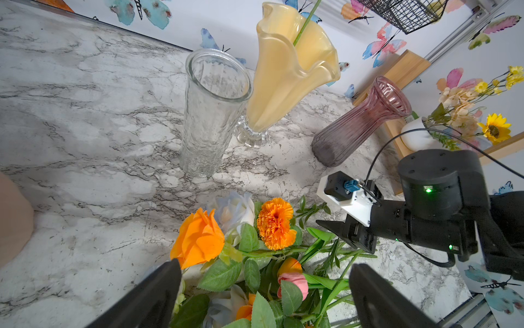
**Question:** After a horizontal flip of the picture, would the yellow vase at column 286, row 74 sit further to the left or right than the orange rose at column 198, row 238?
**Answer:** left

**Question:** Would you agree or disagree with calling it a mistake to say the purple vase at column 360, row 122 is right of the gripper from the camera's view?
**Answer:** disagree

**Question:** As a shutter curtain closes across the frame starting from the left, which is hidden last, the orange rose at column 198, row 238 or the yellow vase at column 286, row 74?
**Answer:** the yellow vase

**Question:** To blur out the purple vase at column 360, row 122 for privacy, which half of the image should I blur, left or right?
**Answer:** right

